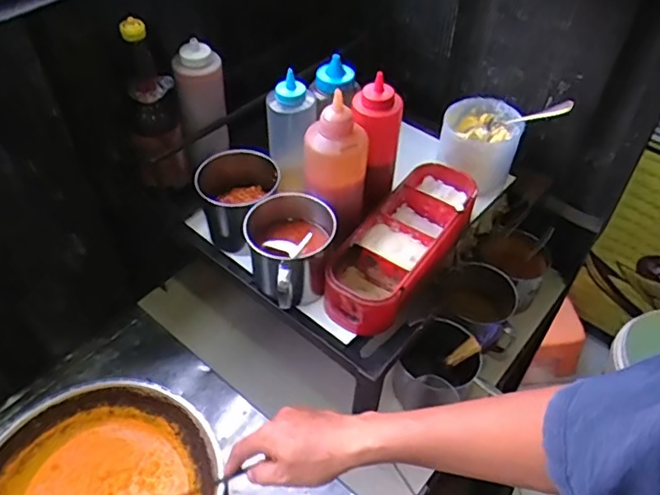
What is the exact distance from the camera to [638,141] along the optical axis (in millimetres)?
884

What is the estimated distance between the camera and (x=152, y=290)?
1.092m

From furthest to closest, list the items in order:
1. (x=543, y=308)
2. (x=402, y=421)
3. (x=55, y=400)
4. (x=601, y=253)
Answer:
(x=601, y=253)
(x=543, y=308)
(x=55, y=400)
(x=402, y=421)

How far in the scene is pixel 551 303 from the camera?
1075mm

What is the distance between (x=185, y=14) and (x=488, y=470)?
71.4 cm

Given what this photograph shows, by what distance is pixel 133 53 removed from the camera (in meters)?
0.715

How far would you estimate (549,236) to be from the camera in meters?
1.025

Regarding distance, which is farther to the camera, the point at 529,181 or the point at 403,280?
the point at 529,181

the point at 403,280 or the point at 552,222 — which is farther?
the point at 552,222

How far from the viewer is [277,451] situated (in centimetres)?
49.5

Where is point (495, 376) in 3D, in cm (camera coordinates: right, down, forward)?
(29.5, 23.0, 98.6)

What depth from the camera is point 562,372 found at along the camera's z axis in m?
1.713

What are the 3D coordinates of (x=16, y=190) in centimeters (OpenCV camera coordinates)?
(-42.8, -7.8, 75.2)

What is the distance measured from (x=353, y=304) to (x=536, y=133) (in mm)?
543

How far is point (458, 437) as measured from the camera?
45.1cm

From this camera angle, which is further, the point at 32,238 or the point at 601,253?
the point at 601,253

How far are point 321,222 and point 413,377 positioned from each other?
0.886 feet

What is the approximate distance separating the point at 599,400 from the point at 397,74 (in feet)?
2.897

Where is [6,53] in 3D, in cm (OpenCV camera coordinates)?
(-38.1, -23.0, 65.2)

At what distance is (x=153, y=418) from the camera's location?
0.754 m

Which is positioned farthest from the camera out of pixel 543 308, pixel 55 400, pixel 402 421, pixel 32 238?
pixel 543 308

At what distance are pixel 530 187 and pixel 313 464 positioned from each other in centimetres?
76.6

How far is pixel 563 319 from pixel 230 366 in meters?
1.057
